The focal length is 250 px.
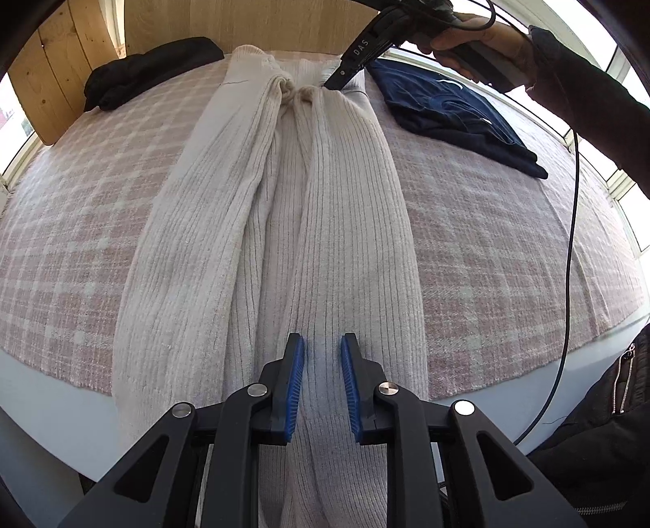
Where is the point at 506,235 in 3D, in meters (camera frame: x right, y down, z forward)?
(0.187, -0.031, 0.208)

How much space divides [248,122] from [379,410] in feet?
0.766

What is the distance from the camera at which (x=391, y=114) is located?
11.07 inches

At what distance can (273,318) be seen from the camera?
0.446 ft

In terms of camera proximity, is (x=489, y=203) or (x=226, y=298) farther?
(x=489, y=203)

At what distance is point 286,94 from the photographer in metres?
0.237

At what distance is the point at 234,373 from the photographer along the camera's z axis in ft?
0.375

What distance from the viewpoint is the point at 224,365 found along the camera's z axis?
0.114 m

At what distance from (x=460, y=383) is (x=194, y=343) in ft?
0.541

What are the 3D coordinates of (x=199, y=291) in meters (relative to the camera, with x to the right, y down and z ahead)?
(-0.070, 0.015, 0.126)

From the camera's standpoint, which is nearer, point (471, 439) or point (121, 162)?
point (471, 439)

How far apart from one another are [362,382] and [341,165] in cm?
14.9

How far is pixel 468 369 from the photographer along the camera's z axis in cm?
14.1

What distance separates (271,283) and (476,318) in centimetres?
14.9

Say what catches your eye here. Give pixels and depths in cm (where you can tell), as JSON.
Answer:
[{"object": "cream ribbed cardigan", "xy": [284, 211], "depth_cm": 17.0}, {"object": "navy garment", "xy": [456, 116]}, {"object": "black garment", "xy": [149, 72]}, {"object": "dark sleeve", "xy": [586, 92]}, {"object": "wooden headboard", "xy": [251, 23]}, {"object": "pink-and-white checked blanket", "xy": [480, 227], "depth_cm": 20.4}]

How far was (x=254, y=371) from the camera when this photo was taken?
120mm

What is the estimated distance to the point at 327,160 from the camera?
0.583 feet

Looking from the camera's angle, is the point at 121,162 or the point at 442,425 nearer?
the point at 442,425
